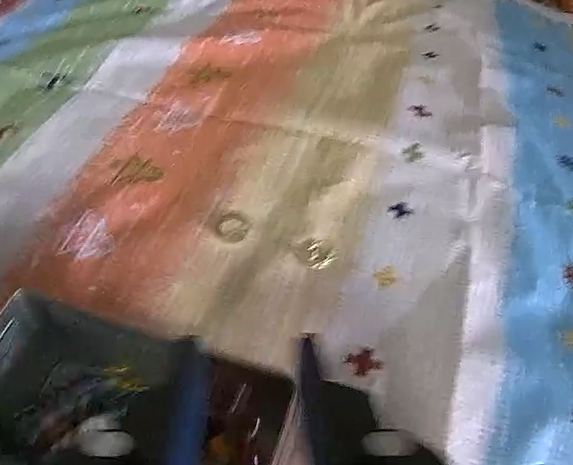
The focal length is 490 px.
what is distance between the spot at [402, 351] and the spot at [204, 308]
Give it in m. Just about 0.116 m.
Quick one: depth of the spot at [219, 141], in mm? Depth: 374 mm.
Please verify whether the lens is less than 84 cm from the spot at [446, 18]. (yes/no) yes
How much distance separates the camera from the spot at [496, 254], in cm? 31.7 cm or so.
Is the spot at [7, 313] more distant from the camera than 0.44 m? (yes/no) no
